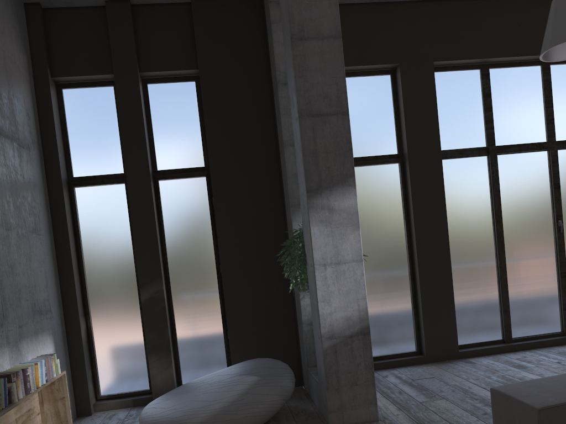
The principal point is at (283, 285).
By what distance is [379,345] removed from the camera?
711 centimetres

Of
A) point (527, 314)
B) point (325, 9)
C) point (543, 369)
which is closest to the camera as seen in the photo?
point (325, 9)

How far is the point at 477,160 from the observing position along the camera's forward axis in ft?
23.6

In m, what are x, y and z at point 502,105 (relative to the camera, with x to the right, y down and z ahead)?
(3.26, -2.67, 7.21)

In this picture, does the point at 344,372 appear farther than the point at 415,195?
No

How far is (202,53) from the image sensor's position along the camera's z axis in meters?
6.15

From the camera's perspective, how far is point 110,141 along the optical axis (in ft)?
20.9

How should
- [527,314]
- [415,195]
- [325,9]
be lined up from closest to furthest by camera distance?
[325,9]
[415,195]
[527,314]

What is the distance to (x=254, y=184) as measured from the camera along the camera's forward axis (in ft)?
20.6

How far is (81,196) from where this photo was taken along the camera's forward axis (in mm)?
6339

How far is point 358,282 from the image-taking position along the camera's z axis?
4778 mm

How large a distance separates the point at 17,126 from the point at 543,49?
16.7 ft

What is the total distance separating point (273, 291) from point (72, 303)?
2524 mm

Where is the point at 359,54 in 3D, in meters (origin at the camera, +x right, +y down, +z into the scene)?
(1.06, -3.20, 6.71)

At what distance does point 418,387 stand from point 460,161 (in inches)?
137

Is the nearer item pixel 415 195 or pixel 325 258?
pixel 325 258

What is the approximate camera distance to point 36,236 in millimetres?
5430

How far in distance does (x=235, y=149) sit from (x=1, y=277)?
3150mm

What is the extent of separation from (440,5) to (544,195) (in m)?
3.16

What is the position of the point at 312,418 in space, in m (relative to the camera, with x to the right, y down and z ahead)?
(0.31, 1.42, 5.15)

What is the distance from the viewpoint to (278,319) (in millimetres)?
6398

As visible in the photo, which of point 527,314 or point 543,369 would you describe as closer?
point 543,369

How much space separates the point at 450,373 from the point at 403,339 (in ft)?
3.21
